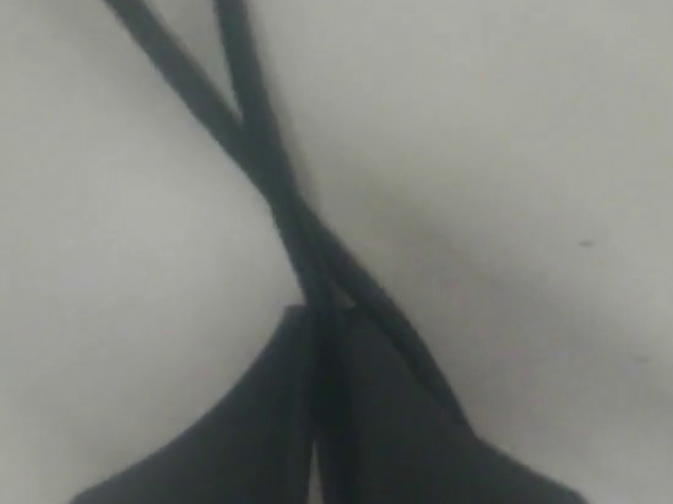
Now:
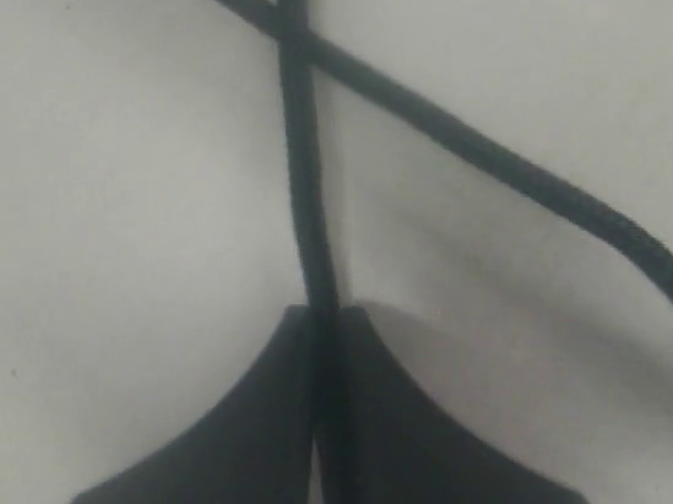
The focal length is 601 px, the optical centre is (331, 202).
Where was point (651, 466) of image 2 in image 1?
hidden
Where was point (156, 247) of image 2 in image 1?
[16, 242]
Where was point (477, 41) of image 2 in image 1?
[345, 70]
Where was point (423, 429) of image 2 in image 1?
on the gripper
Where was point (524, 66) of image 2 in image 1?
[385, 100]
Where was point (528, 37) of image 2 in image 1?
[392, 72]
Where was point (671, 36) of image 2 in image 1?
[519, 85]
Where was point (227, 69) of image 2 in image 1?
[102, 70]
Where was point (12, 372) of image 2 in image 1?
out of view
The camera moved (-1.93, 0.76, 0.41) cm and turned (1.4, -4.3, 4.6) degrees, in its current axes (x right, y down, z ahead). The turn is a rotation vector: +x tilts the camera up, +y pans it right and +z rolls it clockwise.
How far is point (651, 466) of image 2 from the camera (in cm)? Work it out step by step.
Same point in image 1: hidden, so can't triangulate
Depth by eye: about 11.3 cm
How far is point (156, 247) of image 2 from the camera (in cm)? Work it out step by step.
Same point in image 1: (16, 242)
Lens distortion: small
Without the rotation = (16, 242) rotated by (-1.4, 4.3, -4.6) degrees = (75, 278)
Parallax in x = 75 - 156 = -81 px
Pixels from centre = 75 - 331 = -256 px
Depth = (focal length * move right - pixels from centre * move ahead) / parallax = (601 * (-1.93) - (-256) * 0.41) / (-81) = (-1159.93 - (-104.96)) / (-81) = -1054.97 / (-81) = 13.0 cm
